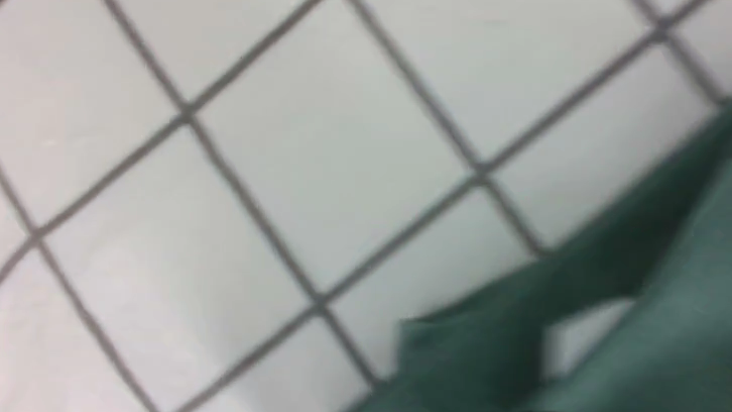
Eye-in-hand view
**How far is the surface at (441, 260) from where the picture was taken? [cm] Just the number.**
16.7

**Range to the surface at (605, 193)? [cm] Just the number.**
15.6

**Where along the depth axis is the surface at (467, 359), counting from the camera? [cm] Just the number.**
16.2

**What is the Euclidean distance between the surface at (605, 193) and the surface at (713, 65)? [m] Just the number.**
0.028

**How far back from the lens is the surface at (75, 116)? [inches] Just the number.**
7.8

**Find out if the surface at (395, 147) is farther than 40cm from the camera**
no

